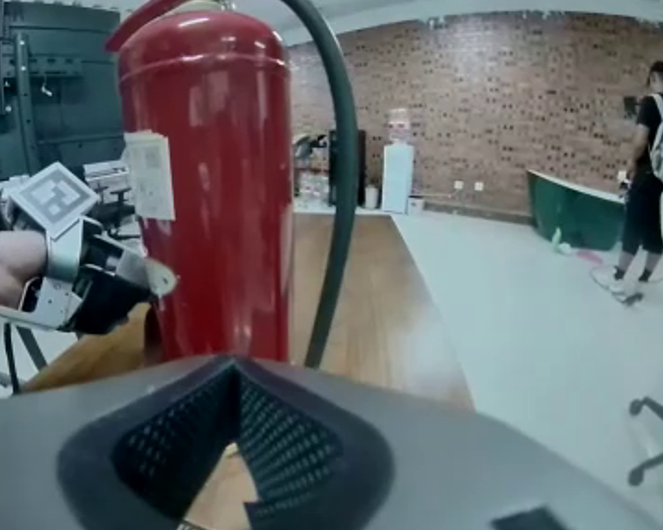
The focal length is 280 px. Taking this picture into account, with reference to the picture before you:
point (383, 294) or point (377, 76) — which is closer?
point (383, 294)

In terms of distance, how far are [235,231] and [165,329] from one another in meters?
0.107

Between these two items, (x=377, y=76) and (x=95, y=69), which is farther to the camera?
(x=377, y=76)

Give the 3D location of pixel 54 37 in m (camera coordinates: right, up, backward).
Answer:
(-0.964, 0.827, -0.463)

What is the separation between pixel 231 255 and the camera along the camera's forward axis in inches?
6.69

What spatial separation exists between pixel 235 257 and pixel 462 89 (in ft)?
12.863

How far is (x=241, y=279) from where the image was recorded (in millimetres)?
181

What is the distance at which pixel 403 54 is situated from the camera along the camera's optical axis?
3.101 meters

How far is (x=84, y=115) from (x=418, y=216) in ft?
11.428

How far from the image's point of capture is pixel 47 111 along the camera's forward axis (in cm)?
54.6

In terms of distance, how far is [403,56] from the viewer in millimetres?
3115

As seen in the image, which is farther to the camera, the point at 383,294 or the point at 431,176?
the point at 431,176

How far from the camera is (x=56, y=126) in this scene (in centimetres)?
59.6

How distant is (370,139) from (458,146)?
3.790 feet

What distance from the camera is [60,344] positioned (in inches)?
43.69

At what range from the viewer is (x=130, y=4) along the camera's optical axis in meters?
1.853

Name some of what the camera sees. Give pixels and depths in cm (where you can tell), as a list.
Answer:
- person (654, 181)
- extinguisher (202, 176): 14.0 cm

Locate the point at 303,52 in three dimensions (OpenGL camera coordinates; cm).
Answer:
(-22.7, 321.9, -356.2)
